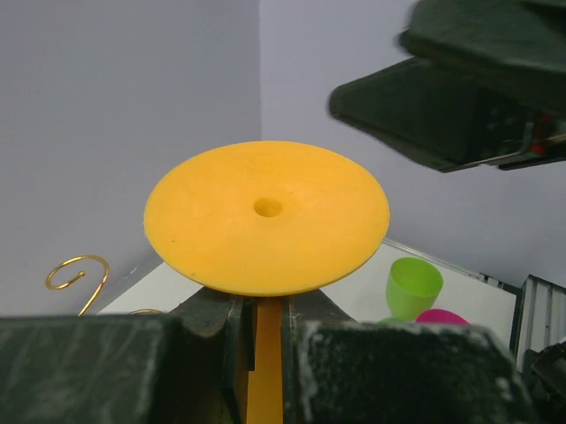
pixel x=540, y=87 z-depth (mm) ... 102
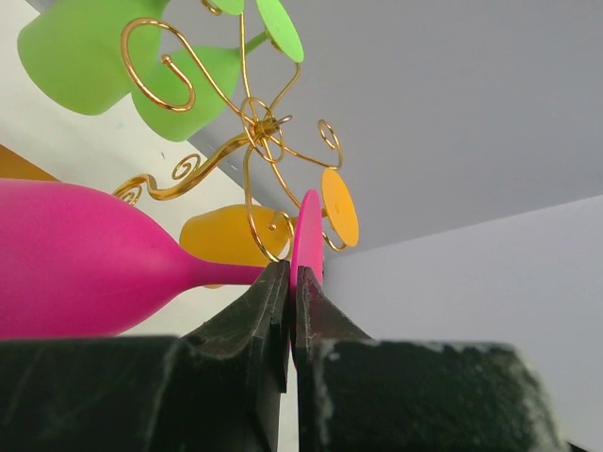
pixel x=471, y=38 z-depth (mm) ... 563
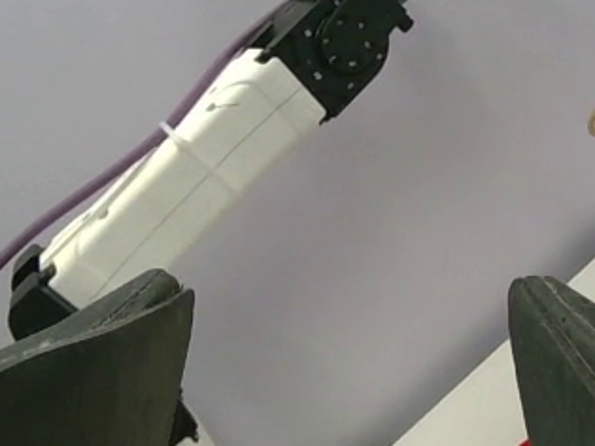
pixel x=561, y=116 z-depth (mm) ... 835
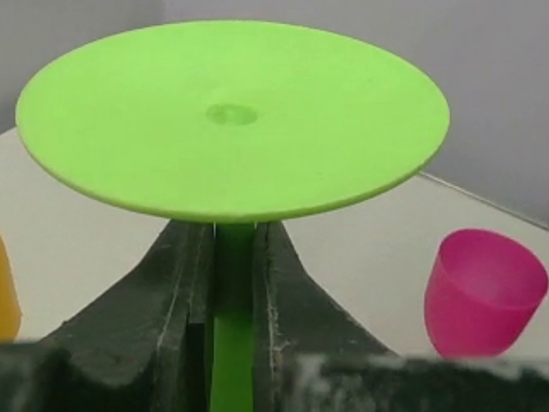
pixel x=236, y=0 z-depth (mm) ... 974
